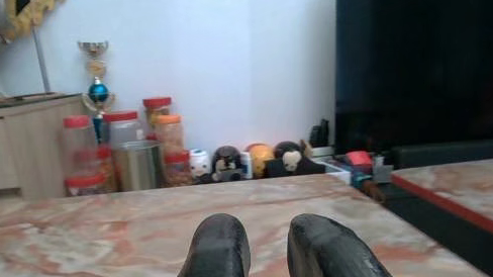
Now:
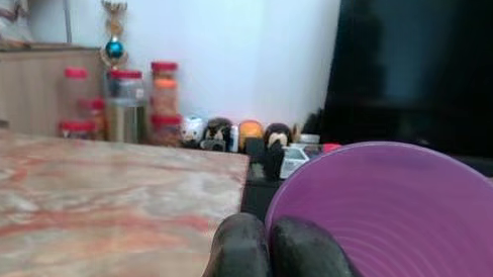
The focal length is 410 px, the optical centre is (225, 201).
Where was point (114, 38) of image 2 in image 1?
[97, 81]
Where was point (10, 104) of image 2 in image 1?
[22, 167]
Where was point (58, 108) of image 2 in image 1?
[61, 165]
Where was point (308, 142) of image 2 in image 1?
[323, 154]
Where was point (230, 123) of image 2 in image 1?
[237, 150]
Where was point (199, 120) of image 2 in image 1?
[204, 153]
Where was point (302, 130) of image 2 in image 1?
[312, 145]
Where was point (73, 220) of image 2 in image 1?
out of view
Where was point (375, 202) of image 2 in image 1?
out of view
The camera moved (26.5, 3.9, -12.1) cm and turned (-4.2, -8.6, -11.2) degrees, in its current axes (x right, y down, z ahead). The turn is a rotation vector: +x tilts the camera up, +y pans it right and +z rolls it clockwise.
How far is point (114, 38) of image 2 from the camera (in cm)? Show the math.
Match in image 1: (97, 81)
Lens distortion: small
Without the rotation = (97, 81) rotated by (4.2, 8.6, 11.2) degrees = (187, 35)
Disparity in x = 187 - 114 = 73 px
Pixels from centre = 187 - 225 = -38 px
Depth = (focal length × move right - pixels from centre × move ahead) / disparity = (410 × 26.5 - (-38) × (-12.1)) / 73 = (10865 - 459.8) / 73 = 10405.2 / 73 = 142.5 cm
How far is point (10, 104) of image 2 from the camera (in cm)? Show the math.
Match in image 1: (22, 167)
Lens distortion: small
Without the rotation = (22, 167) rotated by (4.2, 8.6, 11.2) degrees = (104, 108)
Disparity in x = 104 - 10 = 94 px
Pixels from centre = 104 - 225 = -121 px
Depth = (focal length × move right - pixels from centre × move ahead) / disparity = (410 × 26.5 - (-121) × (-12.1)) / 94 = (10865 - 1464.1) / 94 = 9400.9 / 94 = 100.0 cm
